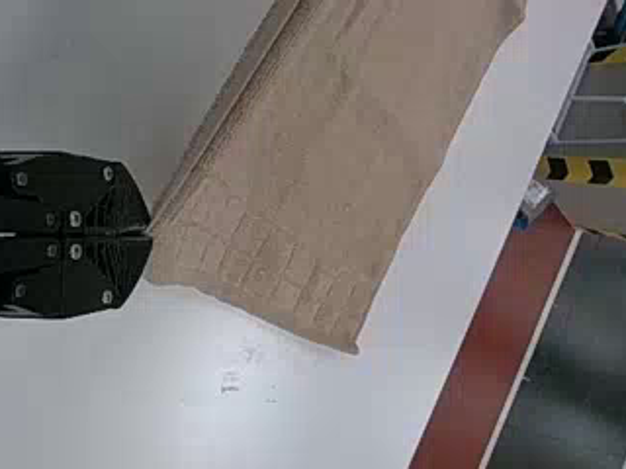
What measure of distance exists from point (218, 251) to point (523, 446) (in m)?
3.463

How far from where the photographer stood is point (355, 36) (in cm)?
34.8

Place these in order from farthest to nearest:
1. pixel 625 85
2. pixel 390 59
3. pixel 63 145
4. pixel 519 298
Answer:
pixel 519 298
pixel 625 85
pixel 390 59
pixel 63 145

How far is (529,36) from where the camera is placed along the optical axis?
0.513 m

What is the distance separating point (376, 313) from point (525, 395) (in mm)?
2938

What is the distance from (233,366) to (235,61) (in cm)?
23.6

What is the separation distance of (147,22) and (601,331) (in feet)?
13.977

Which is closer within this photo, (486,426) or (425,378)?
(425,378)

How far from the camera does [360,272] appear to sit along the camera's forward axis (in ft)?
1.356

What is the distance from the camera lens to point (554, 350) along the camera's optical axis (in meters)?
3.036

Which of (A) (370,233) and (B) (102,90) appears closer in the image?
(B) (102,90)

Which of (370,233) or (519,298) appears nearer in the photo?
(370,233)

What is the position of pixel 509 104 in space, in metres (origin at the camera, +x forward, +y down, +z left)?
(0.517, -0.156, -0.235)

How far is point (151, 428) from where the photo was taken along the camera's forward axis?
311 millimetres

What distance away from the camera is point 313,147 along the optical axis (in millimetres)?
347

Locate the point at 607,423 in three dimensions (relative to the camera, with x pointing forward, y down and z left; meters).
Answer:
(4.278, 1.849, -2.875)

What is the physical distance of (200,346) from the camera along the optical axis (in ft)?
1.060

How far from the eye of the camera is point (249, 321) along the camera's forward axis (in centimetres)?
34.6

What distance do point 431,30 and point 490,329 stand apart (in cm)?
224.0

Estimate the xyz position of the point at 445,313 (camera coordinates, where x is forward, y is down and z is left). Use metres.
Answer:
(0.519, 0.095, -0.158)

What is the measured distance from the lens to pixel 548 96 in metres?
0.568

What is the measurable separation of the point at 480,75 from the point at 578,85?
219.7 centimetres

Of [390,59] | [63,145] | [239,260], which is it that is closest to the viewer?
[63,145]
